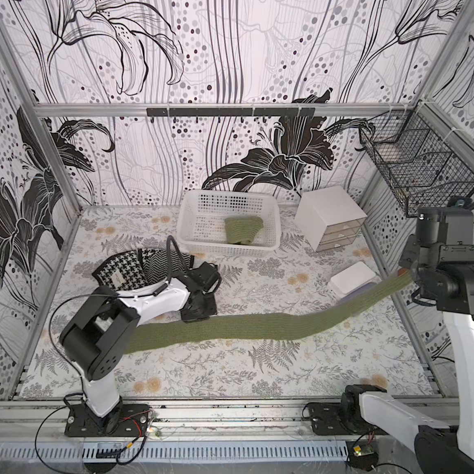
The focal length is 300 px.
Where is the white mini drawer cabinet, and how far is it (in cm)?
(328, 217), 101.0 cm
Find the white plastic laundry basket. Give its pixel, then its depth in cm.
(210, 222), 117.8 cm
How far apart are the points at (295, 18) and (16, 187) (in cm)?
89.5
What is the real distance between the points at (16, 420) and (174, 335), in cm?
44.9
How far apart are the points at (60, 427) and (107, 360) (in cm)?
42.3
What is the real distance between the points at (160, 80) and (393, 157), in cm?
74.1
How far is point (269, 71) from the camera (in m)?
0.87
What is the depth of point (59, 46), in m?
0.81
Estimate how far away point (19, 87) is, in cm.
85.6
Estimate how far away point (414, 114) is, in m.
0.92
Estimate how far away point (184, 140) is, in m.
1.05
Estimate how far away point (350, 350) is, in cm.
86.2
